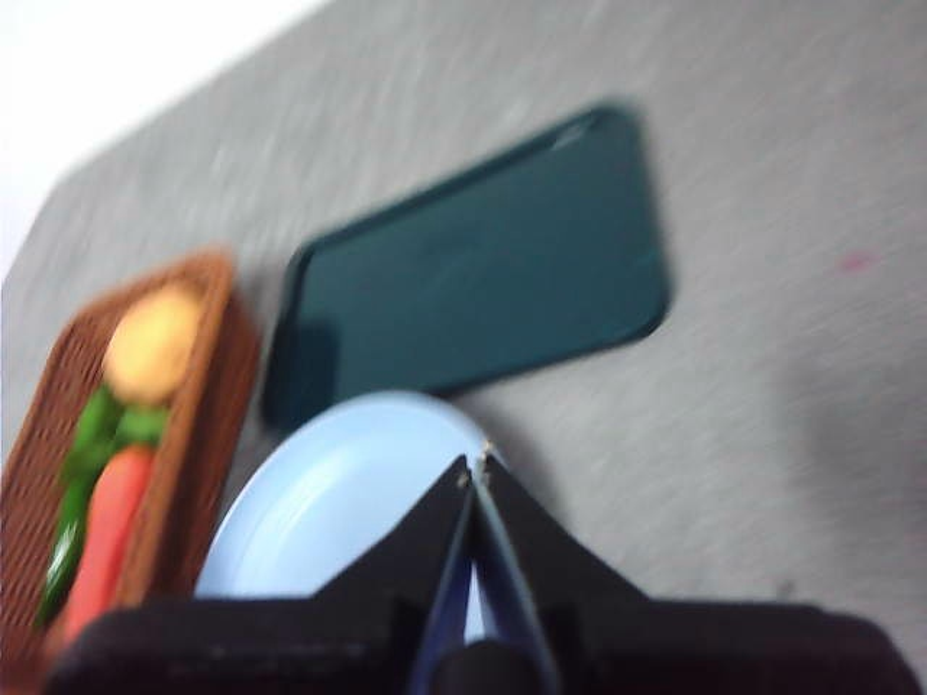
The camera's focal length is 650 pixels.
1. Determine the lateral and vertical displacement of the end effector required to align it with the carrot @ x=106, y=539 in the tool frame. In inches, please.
Move 8.4 in left and 6.7 in down.
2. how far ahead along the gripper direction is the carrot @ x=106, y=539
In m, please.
Roughly 0.208 m ahead of the tips.
